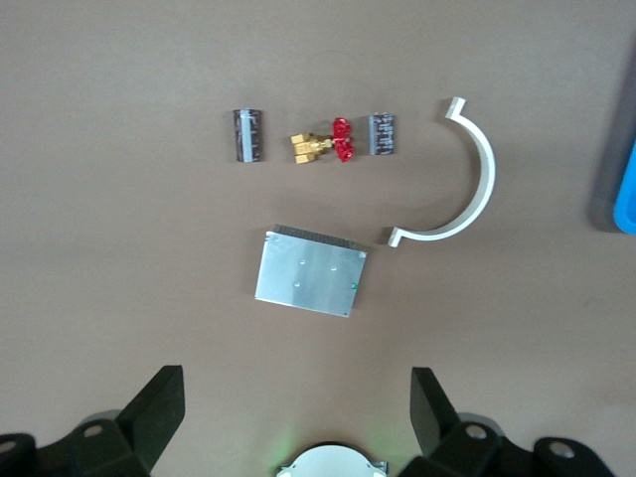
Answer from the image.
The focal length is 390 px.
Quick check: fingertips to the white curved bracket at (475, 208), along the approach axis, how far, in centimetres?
34 cm.
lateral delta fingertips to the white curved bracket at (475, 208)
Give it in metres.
0.21 m to the right.
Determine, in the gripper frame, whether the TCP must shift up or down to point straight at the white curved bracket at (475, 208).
Up.
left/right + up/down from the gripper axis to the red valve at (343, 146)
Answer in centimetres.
4 cm to the right; 15 cm up.
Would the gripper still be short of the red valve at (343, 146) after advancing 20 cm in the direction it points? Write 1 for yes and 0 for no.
1
